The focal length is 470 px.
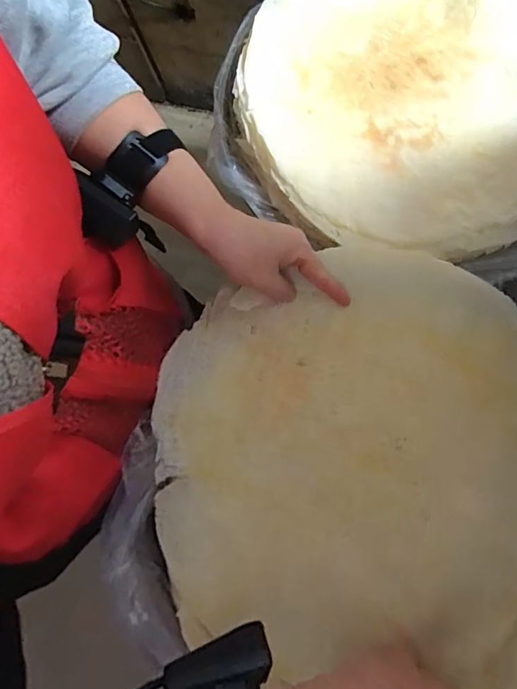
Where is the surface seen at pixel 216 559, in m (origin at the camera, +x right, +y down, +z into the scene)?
(-0.030, 0.162, 0.447)

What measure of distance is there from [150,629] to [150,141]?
1.384 ft

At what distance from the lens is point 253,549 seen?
450mm

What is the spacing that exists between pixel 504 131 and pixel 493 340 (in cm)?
20.9

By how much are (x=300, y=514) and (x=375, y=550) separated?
0.219 ft

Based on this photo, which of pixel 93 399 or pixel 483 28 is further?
pixel 483 28

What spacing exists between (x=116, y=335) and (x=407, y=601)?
1.027ft

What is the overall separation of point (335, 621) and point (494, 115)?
47.5 centimetres

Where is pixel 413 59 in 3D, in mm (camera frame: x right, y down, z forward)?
(170, -309, 444)

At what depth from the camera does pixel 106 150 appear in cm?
35.1

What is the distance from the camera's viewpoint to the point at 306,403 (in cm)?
45.7

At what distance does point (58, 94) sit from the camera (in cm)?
32.5

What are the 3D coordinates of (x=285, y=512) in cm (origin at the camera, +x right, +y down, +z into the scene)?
(2.6, 13.1, 45.4)

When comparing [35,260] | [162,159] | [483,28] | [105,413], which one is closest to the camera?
[35,260]

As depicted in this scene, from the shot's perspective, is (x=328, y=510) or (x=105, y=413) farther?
(x=328, y=510)

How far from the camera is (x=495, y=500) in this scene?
0.43 metres

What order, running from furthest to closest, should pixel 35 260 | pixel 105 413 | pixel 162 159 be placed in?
1. pixel 105 413
2. pixel 162 159
3. pixel 35 260

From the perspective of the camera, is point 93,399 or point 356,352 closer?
point 93,399

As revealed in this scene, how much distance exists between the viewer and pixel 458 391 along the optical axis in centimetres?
43.4

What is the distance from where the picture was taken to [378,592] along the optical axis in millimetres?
439

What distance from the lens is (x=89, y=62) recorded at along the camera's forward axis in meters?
0.32

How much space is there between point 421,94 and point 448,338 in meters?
0.26

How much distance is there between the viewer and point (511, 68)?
0.43 m
